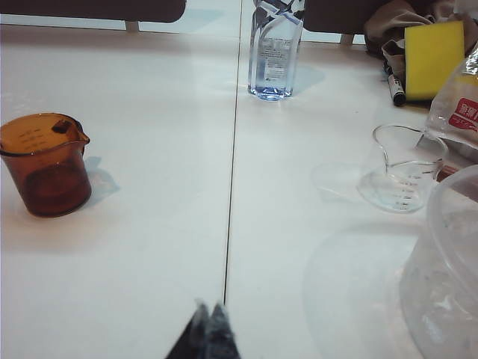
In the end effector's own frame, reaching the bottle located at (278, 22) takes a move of 0.041 metres right, 0.029 metres up and 0.363 metres forward.
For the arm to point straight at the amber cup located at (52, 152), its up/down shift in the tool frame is 0.028 metres down.
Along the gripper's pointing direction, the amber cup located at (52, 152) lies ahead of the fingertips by 0.147 metres.
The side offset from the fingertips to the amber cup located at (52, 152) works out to 0.127 metres left.
